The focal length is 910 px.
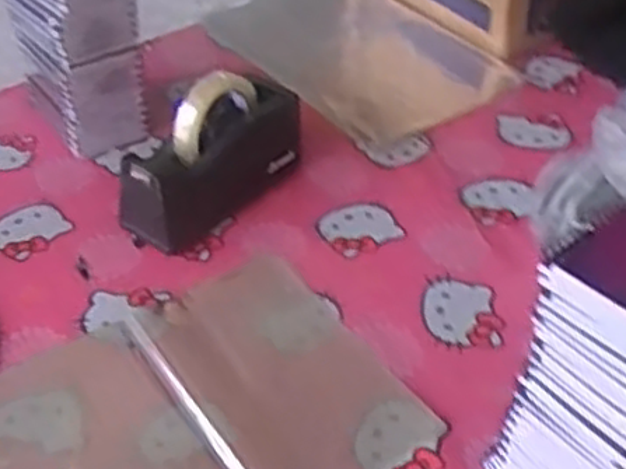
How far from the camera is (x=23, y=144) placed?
1.040 metres

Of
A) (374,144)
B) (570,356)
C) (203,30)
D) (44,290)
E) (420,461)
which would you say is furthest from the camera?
(203,30)

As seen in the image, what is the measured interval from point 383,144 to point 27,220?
40.0 cm

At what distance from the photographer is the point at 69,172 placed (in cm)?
98.1

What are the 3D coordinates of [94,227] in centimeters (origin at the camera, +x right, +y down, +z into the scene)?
(-22.3, -0.7, 91.9)

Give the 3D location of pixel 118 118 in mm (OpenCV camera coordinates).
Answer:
(-221, -131, 1024)

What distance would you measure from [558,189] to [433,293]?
0.161 meters

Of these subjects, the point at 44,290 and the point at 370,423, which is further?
the point at 44,290

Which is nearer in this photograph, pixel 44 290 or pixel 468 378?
pixel 468 378

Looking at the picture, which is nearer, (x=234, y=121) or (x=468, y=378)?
(x=468, y=378)

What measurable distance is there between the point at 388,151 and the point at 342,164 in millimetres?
56

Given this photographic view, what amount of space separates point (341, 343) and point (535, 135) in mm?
401

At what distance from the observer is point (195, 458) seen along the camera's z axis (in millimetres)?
704

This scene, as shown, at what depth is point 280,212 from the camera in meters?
0.948

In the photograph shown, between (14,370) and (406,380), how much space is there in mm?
336

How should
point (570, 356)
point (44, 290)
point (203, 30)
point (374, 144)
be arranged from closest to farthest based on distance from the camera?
point (570, 356)
point (44, 290)
point (374, 144)
point (203, 30)

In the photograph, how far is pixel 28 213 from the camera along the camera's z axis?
0.935 metres

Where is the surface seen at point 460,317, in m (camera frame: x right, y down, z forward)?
(0.133, 0.075, 0.839)

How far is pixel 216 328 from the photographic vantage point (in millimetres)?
818

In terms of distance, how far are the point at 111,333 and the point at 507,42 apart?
680mm

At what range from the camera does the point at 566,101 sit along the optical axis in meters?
1.133

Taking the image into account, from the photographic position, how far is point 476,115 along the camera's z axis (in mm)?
1097

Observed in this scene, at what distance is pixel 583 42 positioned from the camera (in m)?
1.231
